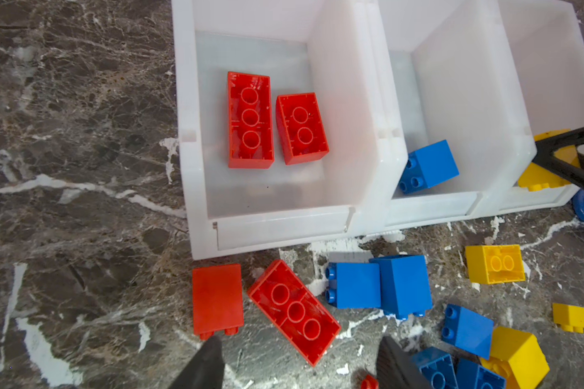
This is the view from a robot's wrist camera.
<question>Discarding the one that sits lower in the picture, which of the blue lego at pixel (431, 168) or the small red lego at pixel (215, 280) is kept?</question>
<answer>the blue lego</answer>
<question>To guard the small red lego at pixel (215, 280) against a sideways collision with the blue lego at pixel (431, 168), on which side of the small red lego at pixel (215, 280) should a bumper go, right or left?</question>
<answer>right</answer>
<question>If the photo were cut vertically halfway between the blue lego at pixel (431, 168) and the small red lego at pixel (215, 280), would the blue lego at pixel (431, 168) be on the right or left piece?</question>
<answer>right</answer>
